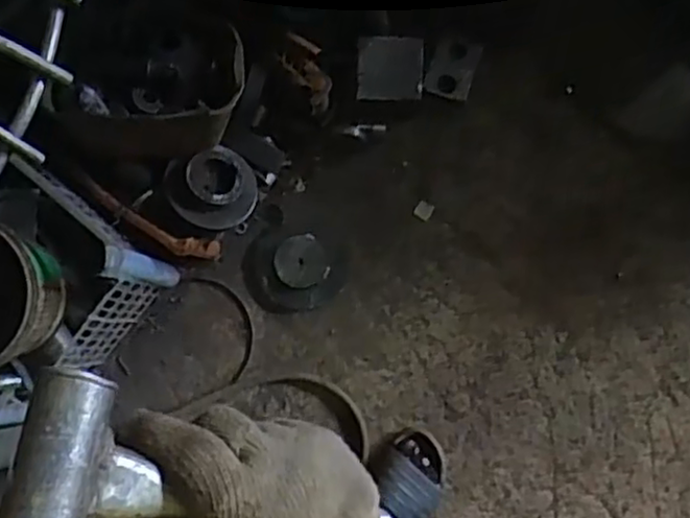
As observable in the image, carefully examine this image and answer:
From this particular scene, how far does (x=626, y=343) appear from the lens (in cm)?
112.2

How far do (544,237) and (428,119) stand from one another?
262 mm

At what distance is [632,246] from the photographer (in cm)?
112.2

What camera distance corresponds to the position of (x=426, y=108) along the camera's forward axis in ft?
3.743

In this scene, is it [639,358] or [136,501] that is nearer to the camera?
[136,501]

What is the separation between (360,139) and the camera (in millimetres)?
1127

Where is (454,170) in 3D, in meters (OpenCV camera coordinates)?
(0.173, -0.140, 1.149)

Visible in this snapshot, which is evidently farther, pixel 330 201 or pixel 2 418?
pixel 330 201

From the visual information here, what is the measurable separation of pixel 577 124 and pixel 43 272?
2.678 feet

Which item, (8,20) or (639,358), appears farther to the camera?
(639,358)

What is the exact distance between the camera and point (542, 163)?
3.795 ft

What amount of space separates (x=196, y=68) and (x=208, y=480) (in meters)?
0.808

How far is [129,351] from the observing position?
3.758 ft

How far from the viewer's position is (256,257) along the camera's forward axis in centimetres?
114.4

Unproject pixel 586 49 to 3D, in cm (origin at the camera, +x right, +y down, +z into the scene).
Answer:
(37.4, -32.5, 113.0)

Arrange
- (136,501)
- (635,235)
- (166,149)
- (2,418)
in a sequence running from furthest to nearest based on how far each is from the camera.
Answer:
(635,235) → (166,149) → (2,418) → (136,501)

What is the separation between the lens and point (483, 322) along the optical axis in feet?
3.698

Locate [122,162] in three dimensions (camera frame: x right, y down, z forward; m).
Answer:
(-0.315, -0.137, 1.012)

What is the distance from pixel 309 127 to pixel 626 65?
49.2cm

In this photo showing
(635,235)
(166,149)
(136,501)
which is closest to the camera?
(136,501)

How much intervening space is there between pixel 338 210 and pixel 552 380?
42.2 cm

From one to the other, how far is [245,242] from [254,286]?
0.071m

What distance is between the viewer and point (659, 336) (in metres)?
1.122
